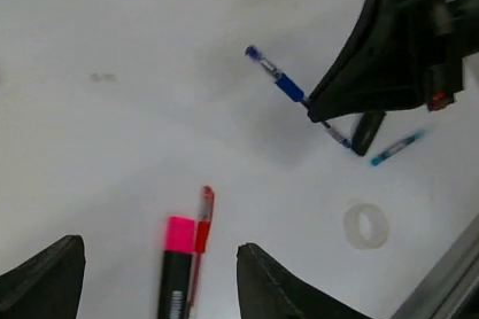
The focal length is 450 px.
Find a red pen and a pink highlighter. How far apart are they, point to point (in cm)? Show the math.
Red pen: pixel (207, 194), depth ≈ 44.4 cm
Pink highlighter: pixel (182, 228), depth ≈ 41.4 cm
Offset in the image plane ≈ 4.1 cm
Depth offset = 44.4 − 41.4 = 3.0 cm
Straight-line distance = √(offset in the image plane² + depth offset²) = √(4.1² + 3.0²) = 5.1 cm
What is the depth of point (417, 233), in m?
0.566
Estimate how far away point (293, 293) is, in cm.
9.7
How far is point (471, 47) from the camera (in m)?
0.280
